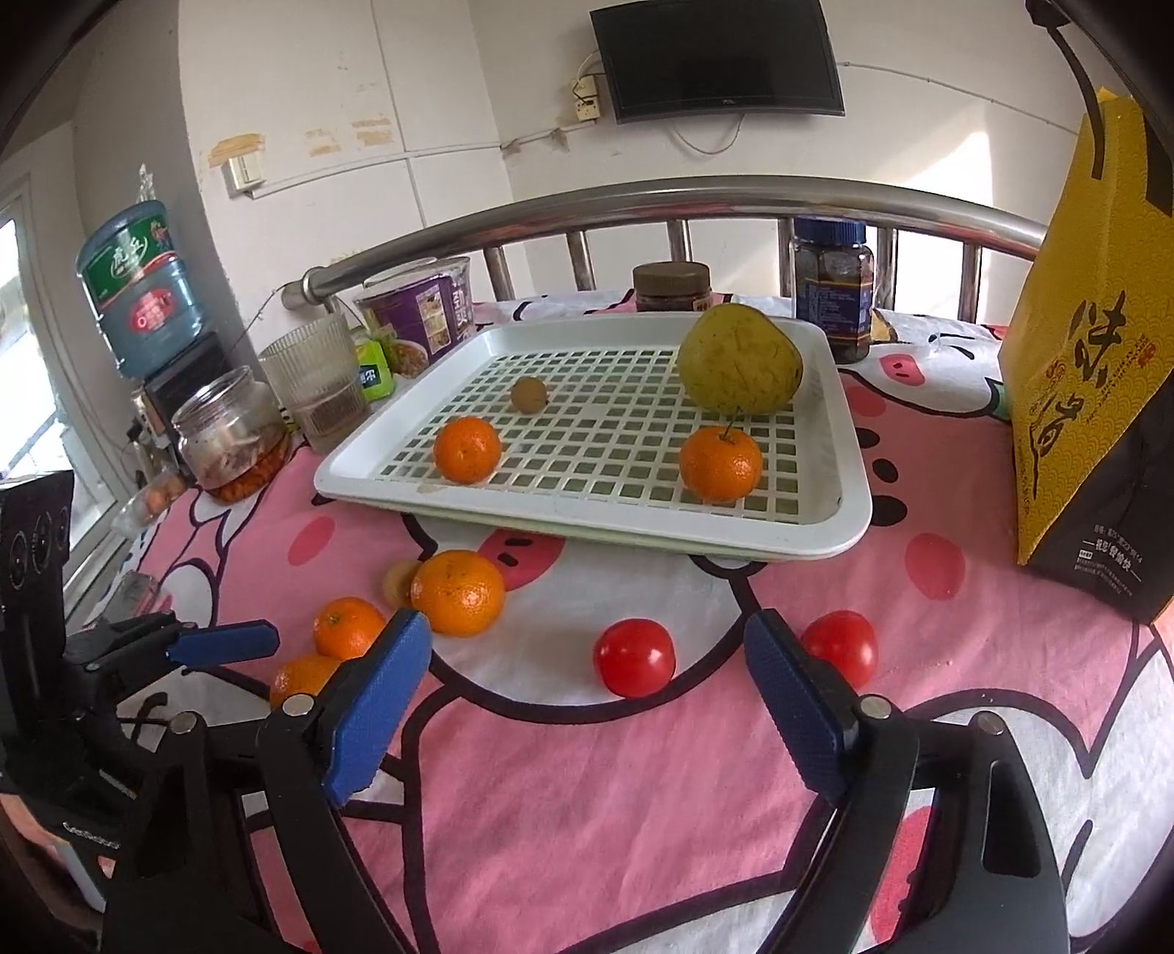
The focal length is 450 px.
A laser rangefinder at the camera fires one pulse that strikes both the large yellow-green fruit located at (735, 362) and the red tomato located at (633, 650). Does the reflection off the large yellow-green fruit located at (735, 362) come back later?
Yes
Suppose a lens blur is added that grows stronger with distance from the camera. Which of the large yellow-green fruit located at (735, 362) or the red tomato located at (633, 650) would be less blurred?
The red tomato
Compared with the red tomato located at (633, 650), does the large yellow-green fruit located at (735, 362) have more room between it and the photo's top edge?
No
If a list named the large yellow-green fruit located at (735, 362) as the bulky one and the red tomato located at (633, 650) as the compact one, would the list contain an error?
No
